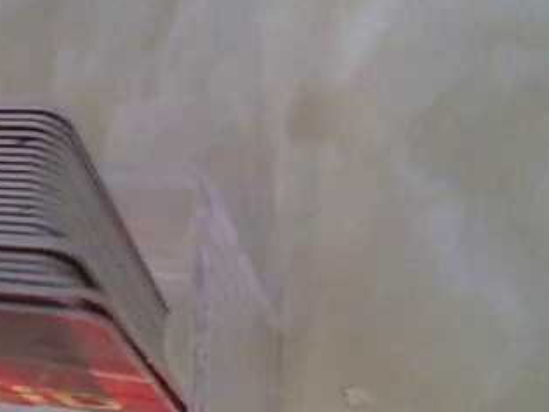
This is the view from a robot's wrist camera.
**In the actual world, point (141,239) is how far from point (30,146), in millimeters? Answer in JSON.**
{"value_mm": 79}

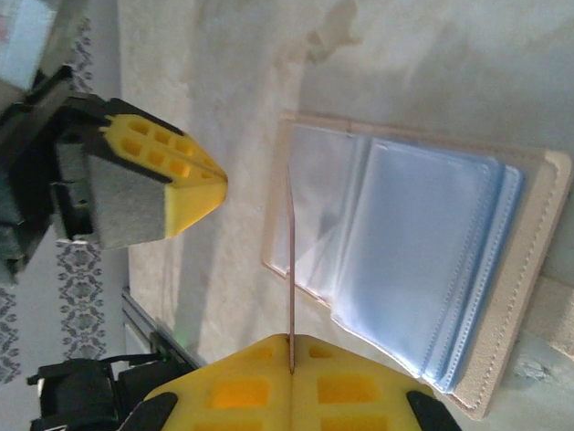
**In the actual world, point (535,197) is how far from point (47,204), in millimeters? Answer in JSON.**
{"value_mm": 196}

